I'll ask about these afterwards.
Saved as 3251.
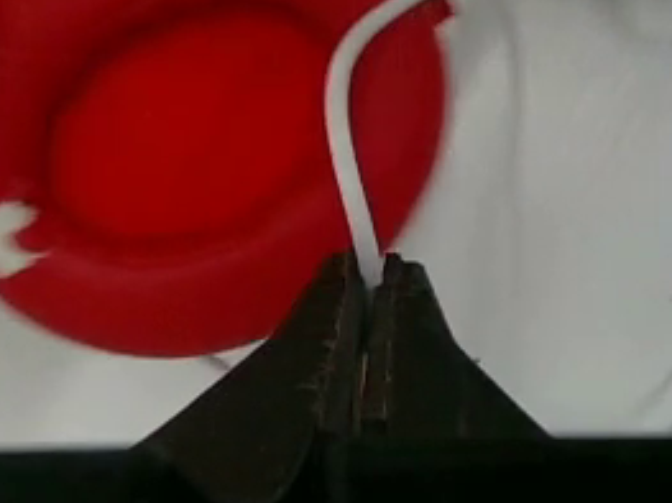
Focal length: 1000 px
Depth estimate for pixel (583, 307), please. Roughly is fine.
About 0.33 metres.
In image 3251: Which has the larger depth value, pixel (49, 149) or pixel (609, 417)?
Pixel (609, 417).
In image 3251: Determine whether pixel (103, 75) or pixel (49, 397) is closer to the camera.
Pixel (103, 75).
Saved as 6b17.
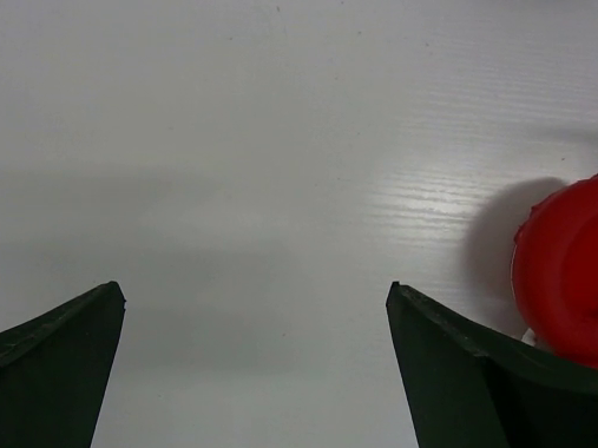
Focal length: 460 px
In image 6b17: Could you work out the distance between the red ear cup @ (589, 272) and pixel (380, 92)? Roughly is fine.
About 0.15 metres.
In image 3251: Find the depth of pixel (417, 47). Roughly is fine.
About 0.17 metres.
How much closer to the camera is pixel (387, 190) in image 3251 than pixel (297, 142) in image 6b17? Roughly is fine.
0.10 metres.
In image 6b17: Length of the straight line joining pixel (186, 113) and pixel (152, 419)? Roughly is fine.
About 0.19 metres.
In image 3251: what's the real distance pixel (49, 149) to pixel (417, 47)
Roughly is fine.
About 0.07 metres.
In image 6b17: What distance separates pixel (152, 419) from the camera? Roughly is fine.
About 0.28 metres.
